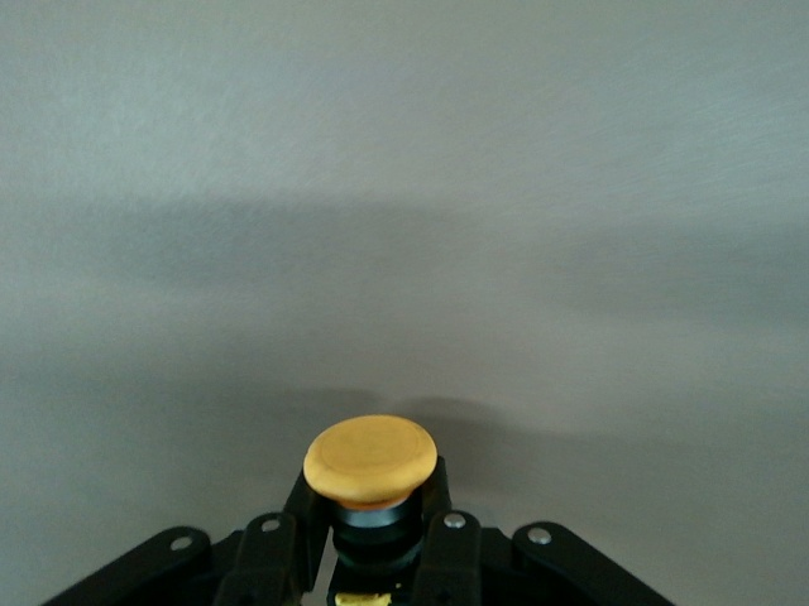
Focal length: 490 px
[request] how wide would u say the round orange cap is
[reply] About 0.038 metres.
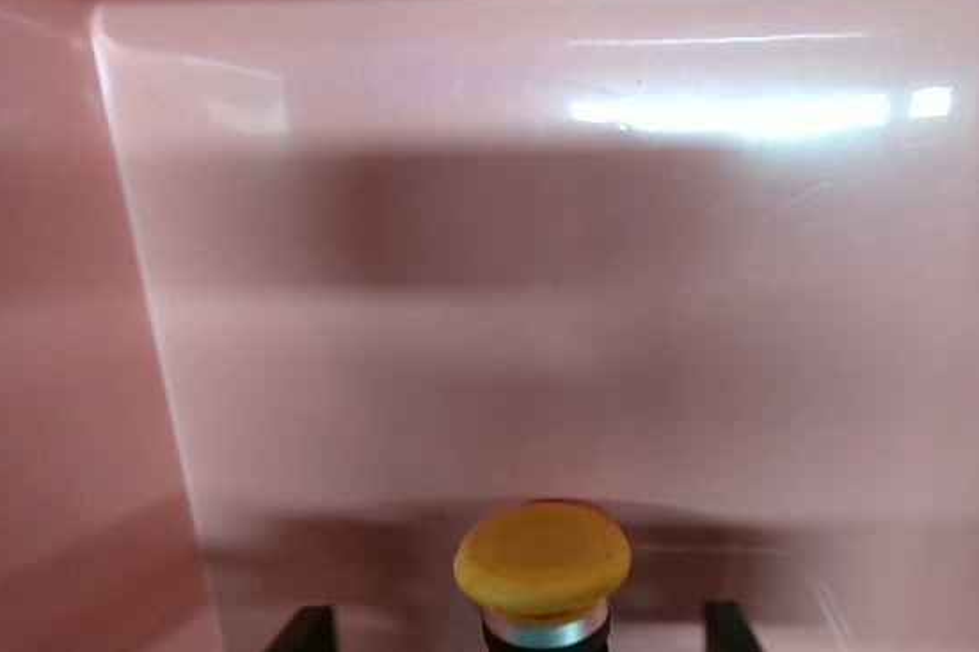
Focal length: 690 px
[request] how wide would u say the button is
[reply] About 0.041 metres.
